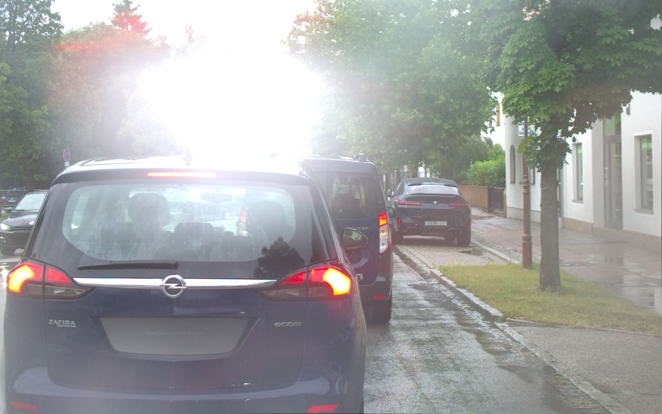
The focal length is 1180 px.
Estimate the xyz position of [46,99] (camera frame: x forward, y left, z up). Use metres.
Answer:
(43.59, 10.42, 3.78)

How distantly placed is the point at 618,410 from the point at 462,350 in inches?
116

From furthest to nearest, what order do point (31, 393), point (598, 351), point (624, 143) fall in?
point (624, 143), point (598, 351), point (31, 393)

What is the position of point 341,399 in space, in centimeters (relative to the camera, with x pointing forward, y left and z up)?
(536, -6, -89)

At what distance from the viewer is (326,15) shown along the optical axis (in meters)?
44.9

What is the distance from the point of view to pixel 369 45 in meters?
40.5

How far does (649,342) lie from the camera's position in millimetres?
11260

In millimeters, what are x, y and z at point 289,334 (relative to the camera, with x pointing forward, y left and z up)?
(5312, 175, -587)

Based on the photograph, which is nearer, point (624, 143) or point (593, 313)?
point (593, 313)

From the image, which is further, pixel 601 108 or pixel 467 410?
pixel 601 108

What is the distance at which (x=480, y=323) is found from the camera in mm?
13236

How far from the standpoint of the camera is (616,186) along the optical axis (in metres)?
30.5

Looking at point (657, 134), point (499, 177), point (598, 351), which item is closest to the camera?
point (598, 351)

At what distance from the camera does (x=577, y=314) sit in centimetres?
1292

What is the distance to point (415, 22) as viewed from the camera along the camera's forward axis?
4040 centimetres

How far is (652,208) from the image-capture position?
25.8m

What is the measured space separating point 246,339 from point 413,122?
33743mm

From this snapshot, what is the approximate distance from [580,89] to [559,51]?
52.9 inches

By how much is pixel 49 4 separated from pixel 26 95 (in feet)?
13.6

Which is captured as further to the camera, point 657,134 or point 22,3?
point 22,3

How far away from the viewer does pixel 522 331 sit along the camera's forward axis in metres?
12.1

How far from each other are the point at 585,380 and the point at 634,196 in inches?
734

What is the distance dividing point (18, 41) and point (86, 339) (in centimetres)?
3939
